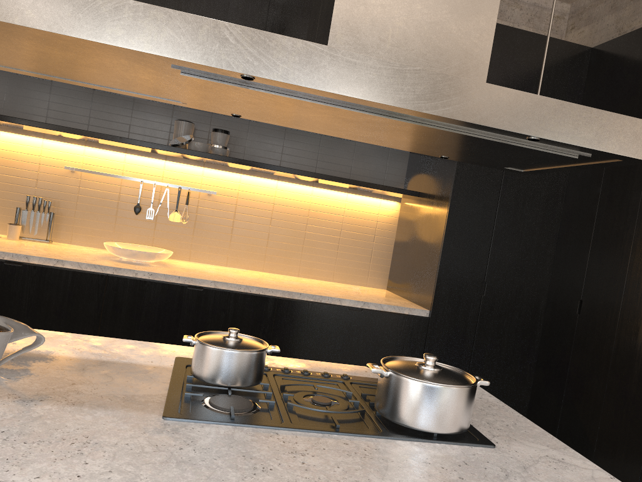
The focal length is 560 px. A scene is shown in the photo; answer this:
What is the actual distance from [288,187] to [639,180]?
2574mm

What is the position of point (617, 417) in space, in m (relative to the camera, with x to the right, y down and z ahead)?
(1.75, 1.04, 3.28)

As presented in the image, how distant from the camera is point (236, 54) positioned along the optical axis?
109 cm

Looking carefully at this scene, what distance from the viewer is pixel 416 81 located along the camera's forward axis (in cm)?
117

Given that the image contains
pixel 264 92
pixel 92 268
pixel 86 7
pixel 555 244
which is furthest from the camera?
pixel 555 244

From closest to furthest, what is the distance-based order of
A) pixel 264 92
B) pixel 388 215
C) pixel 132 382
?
pixel 264 92, pixel 132 382, pixel 388 215

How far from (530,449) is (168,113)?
3.84 m

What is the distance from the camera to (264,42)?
3.62 feet

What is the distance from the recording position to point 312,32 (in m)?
1.47

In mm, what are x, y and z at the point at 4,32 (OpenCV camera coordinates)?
(-627, -411, 1100)

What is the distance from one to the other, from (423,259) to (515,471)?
118 inches

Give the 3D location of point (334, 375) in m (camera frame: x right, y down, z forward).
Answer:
(0.04, 0.43, 1.79)

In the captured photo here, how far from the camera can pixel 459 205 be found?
154 inches

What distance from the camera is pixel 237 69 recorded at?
1096mm

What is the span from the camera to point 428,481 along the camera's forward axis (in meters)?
1.13

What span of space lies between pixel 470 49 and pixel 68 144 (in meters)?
3.85

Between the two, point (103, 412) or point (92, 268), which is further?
point (92, 268)

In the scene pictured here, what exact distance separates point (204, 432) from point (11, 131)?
12.9 feet

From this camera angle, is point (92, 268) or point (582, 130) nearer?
point (582, 130)

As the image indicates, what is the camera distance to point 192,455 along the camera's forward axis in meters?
1.08

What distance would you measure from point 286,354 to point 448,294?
3.99 feet

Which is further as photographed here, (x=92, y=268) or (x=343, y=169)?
(x=343, y=169)

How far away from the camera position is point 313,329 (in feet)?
12.4
